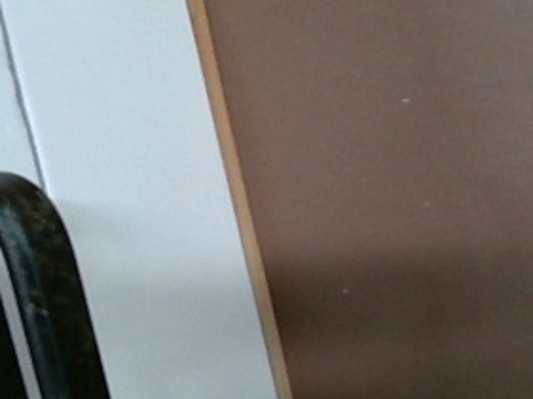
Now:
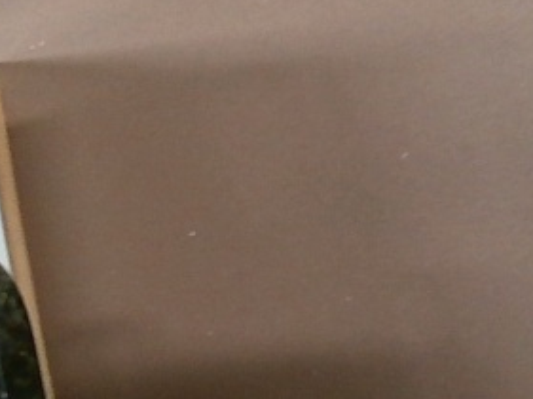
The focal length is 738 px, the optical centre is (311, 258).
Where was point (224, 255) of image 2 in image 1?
[439, 126]
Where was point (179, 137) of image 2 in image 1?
[388, 0]
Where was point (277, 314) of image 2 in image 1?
[498, 187]
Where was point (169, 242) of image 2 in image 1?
[379, 114]
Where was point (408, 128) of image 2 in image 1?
out of view
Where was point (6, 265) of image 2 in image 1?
[214, 143]
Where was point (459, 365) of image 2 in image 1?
out of view
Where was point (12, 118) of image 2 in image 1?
out of view
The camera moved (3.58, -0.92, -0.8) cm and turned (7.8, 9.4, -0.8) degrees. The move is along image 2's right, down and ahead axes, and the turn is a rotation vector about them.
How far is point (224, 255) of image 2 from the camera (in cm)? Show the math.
In image 1: (439, 126)
Lens distortion: small
Without the rotation = (439, 126) rotated by (-7.8, -9.4, 0.8) degrees = (317, 230)
Parallax in x = 317 - 224 = 93 px
Pixels from centre = 317 - 311 = 6 px
Depth = (focal length * move right - pixels from centre * move ahead) / parallax = (738 * 3.58 - 6 * (-0.8)) / 93 = (2642.04 - (-4.8)) / 93 = 2646.84 / 93 = 28.5 cm
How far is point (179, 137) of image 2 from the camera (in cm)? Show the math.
In image 1: (388, 0)
Lens distortion: small
Without the rotation = (388, 0) rotated by (-7.8, -9.4, 0.8) degrees = (269, 109)
Parallax in x = 269 - 179 = 90 px
Pixels from centre = 269 - 311 = -42 px
Depth = (focal length * move right - pixels from centre * move ahead) / parallax = (738 * 3.58 - (-42) * (-0.8)) / 90 = (2642.04 - 33.6) / 90 = 2608.44 / 90 = 29.0 cm
